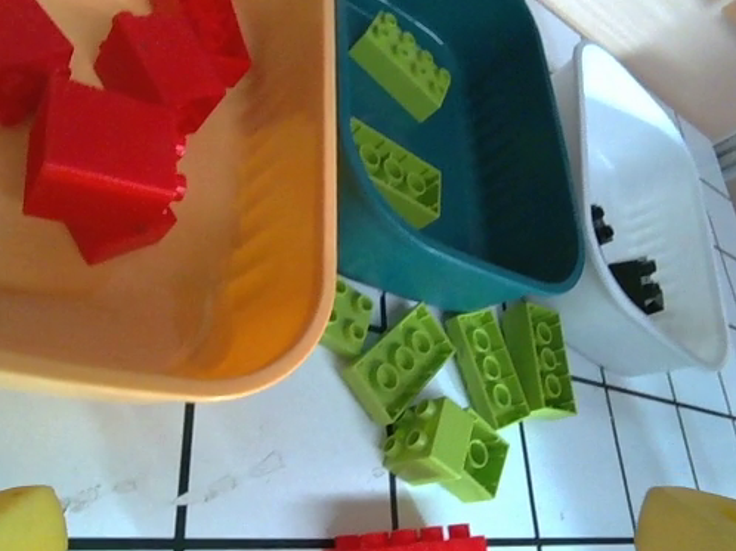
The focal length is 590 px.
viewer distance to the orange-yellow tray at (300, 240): 21 cm
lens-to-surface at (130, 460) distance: 20 cm
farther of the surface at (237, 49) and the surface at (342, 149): the surface at (237, 49)
